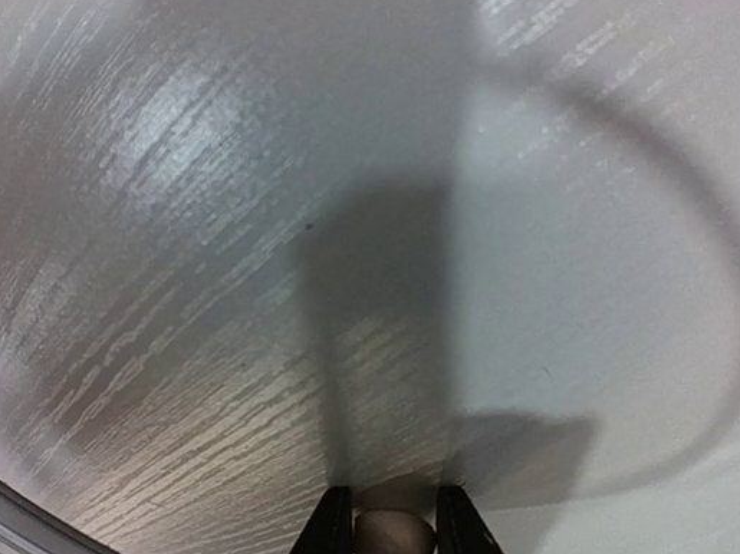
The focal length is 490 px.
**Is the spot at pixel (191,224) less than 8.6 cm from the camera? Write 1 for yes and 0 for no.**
1

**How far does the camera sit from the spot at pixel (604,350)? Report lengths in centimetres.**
7.4 cm or so.

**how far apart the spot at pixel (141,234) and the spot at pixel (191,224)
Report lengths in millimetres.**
Roughly 8 mm in a straight line.

